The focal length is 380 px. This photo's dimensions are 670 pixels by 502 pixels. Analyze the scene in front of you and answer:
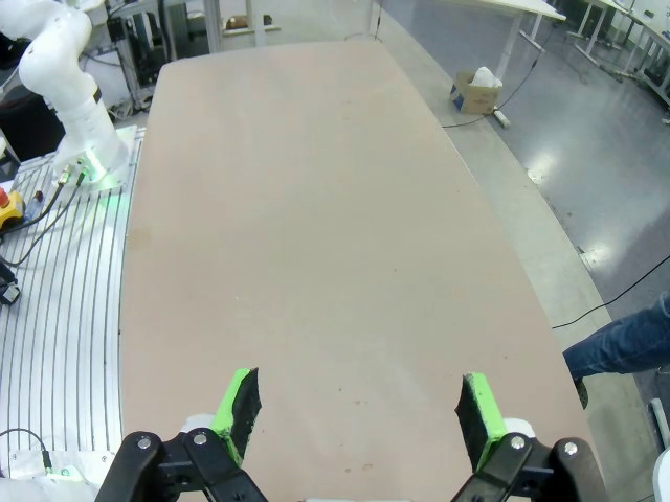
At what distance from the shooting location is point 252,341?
464mm

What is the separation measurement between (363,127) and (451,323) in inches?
16.65

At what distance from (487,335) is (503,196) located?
5.430 feet

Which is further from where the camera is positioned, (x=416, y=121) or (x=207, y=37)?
(x=207, y=37)

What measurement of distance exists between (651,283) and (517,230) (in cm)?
97.7

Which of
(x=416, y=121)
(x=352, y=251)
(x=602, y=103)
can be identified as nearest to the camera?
(x=352, y=251)

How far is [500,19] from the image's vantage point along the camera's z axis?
11.449 feet

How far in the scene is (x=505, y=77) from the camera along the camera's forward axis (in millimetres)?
2706

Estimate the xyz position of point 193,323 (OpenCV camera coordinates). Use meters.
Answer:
(-0.188, 0.081, 0.471)

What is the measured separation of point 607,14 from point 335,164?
5.58m

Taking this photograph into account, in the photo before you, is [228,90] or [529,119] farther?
[529,119]

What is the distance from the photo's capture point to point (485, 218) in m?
0.60

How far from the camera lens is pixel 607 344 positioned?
0.93 meters

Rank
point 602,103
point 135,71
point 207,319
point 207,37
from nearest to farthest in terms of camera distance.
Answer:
point 207,319
point 135,71
point 207,37
point 602,103

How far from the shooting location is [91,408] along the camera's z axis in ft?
1.70

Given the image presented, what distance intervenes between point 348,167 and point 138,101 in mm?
2201

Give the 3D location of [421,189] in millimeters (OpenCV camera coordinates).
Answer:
(148, -125, 624)

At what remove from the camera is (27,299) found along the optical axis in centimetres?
60.9

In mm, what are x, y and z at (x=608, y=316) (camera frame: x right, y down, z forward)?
(1376, 269, 1524)

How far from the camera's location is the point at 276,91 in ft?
2.51

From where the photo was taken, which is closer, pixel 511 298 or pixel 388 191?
pixel 511 298

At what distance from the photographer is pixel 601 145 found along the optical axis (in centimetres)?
232.4

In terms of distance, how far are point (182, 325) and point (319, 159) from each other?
14.45 inches
